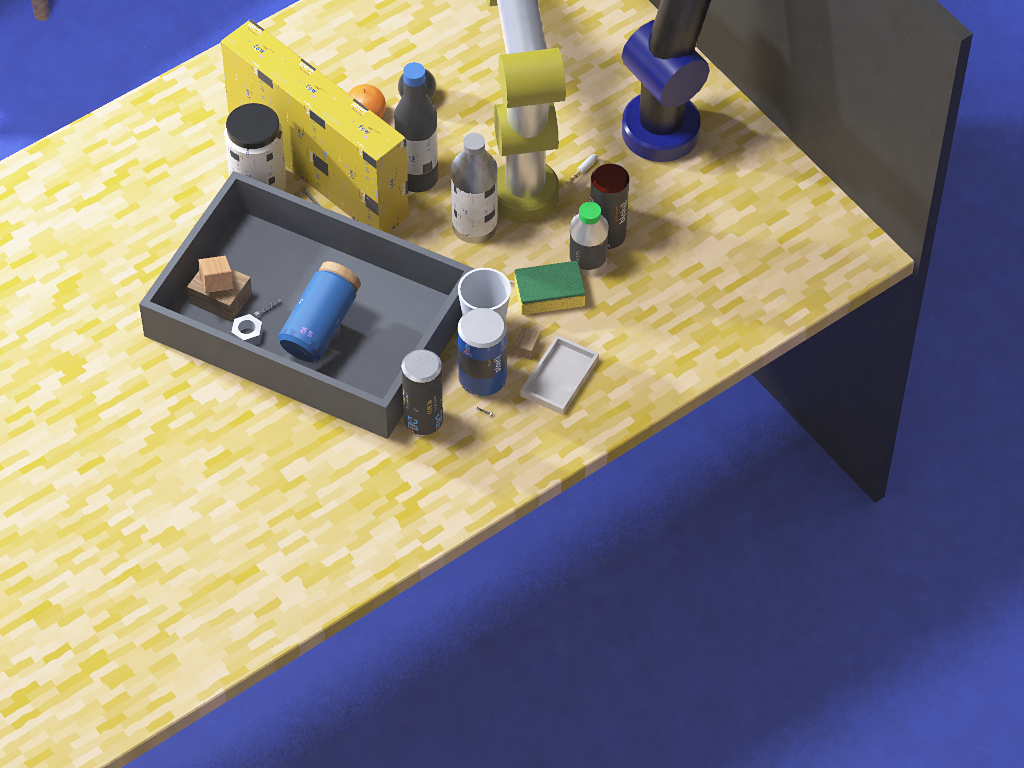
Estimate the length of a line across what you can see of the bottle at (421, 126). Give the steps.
True size ≈ 5.7 cm
Edges: (395, 127), (436, 126)
Size in the image = sqrt((436 - 395)^2 + (127 - 126)^2) = 41 px
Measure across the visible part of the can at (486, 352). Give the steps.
True size ≈ 6.4 cm
Edges: (458, 352), (506, 352)
Size in the image = 506 - 458 = 48 px
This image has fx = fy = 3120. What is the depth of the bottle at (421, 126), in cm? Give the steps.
Depth = focal length * true size / size in the image = 3120 * 5.7 / 41 = 433.8 cm
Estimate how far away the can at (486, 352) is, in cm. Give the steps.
Depth = focal length * true size / size in the image = 3120 * 6.4 / 48 = 416.0 cm
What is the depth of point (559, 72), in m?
4.143
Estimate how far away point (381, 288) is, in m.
4.352
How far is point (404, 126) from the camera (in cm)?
434.1
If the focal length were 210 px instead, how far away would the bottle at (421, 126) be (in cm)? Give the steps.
Depth = focal length * true size / size in the image = 210 * 5.7 / 41 = 29.2 cm
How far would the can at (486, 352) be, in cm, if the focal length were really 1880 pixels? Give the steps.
Depth = focal length * true size / size in the image = 1880 * 6.4 / 48 = 250.7 cm
